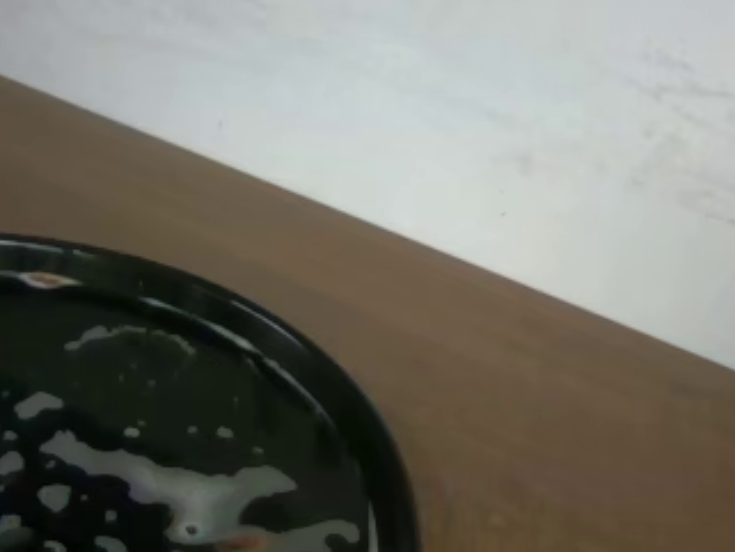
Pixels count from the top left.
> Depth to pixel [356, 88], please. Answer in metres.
I'd say 0.631 m.
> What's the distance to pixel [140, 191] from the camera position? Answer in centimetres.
Its depth is about 59.4 cm.
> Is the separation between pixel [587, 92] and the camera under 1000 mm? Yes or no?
Yes.
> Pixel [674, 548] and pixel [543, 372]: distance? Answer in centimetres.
I get 15.6 cm.
